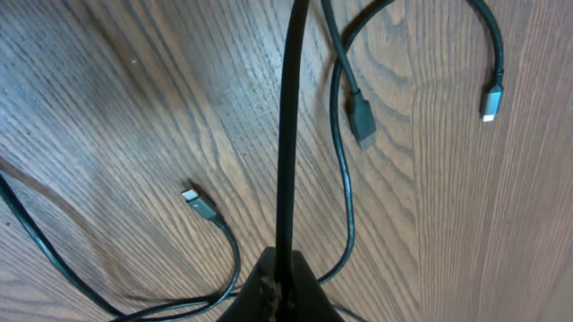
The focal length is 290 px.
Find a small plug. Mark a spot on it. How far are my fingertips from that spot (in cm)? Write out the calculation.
Where the fingertips would meet: at (284, 264), depth: about 9.5 cm
Small plug: at (363, 124), depth: about 19.3 cm
Ahead = object depth - fingertip depth = 19.3 - 9.5 = 9.8 cm
Right of the fingertips: about 5.1 cm
Down from the fingertips: about -5.8 cm
Total distance = sqrt(ahead^2 + right^2 + down^2) = sqrt(9.8^2 + 5.1^2 + (-5.8)^2) = 12.5 cm
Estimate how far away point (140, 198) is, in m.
0.181
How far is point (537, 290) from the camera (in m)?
0.476
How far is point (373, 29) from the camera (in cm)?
16.6
